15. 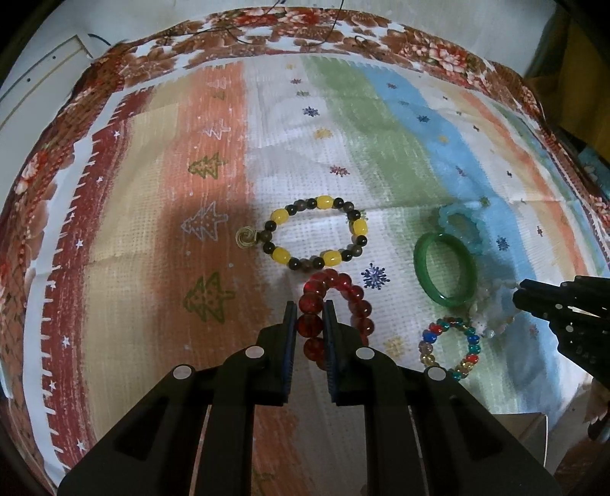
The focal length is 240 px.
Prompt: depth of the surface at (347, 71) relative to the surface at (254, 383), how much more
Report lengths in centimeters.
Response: 29.0

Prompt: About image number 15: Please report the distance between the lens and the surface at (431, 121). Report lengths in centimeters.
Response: 31.4

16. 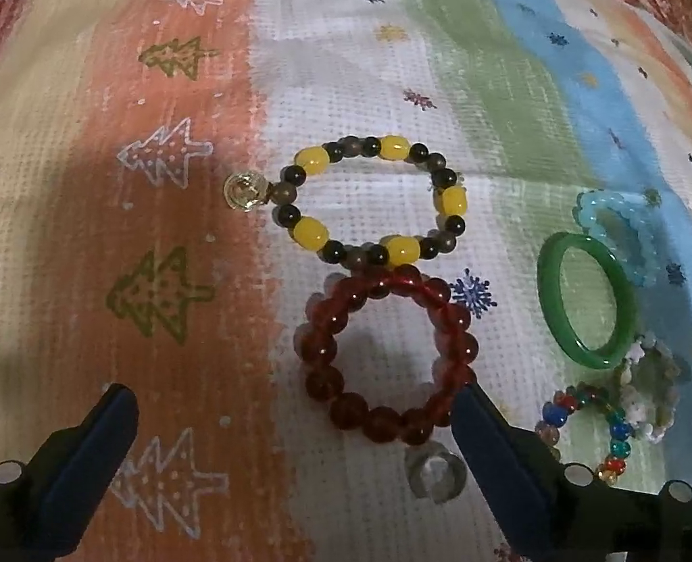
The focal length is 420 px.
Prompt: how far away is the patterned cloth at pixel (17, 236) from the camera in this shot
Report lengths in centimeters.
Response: 13.7

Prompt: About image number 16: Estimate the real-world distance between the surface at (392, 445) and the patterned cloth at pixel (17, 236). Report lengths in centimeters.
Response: 17.9

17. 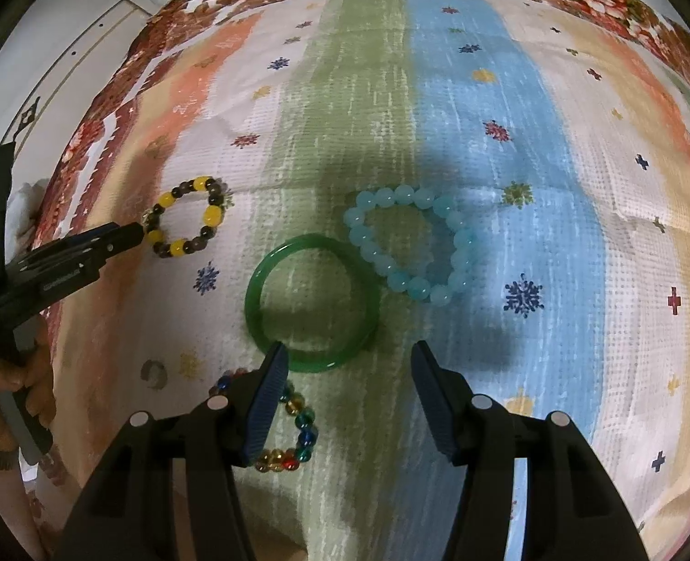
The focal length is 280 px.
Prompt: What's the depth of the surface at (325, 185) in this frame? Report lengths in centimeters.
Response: 16.9

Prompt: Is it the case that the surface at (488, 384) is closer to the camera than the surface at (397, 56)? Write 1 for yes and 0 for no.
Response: 1

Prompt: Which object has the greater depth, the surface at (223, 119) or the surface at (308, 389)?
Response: surface at (223, 119)

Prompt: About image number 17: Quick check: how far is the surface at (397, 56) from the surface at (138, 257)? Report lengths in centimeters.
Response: 29.2

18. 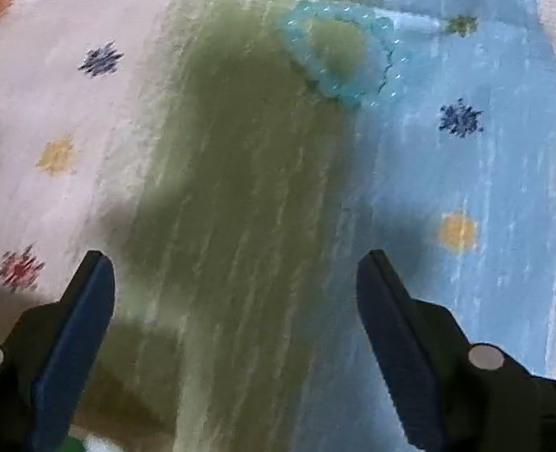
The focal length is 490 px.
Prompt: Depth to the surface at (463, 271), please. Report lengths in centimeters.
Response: 21.1

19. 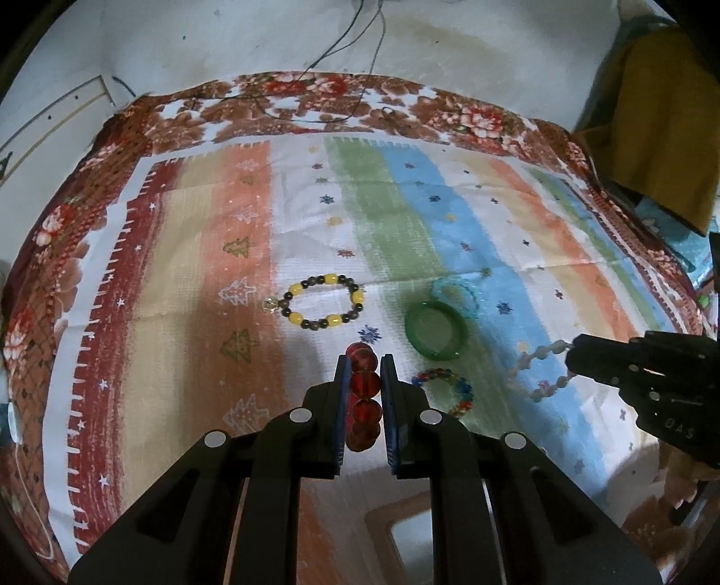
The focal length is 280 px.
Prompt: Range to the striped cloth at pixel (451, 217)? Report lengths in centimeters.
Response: 44.2

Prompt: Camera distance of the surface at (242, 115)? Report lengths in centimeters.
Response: 55.5

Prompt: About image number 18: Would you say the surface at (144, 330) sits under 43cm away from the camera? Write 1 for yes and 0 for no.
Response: 1

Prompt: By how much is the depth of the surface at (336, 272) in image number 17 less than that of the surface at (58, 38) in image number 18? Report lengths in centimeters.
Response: 9.6

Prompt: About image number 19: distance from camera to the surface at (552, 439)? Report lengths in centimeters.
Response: 23.4

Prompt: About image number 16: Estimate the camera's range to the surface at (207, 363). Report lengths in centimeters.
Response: 14.1

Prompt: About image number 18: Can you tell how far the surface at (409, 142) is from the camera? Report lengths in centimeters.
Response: 23.0

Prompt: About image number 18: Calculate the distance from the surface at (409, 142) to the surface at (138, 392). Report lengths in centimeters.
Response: 16.9

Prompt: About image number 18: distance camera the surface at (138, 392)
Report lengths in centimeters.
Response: 19.9

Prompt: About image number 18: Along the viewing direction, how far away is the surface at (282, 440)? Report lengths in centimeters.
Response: 19.1

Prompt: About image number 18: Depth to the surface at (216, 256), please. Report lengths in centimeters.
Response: 21.6

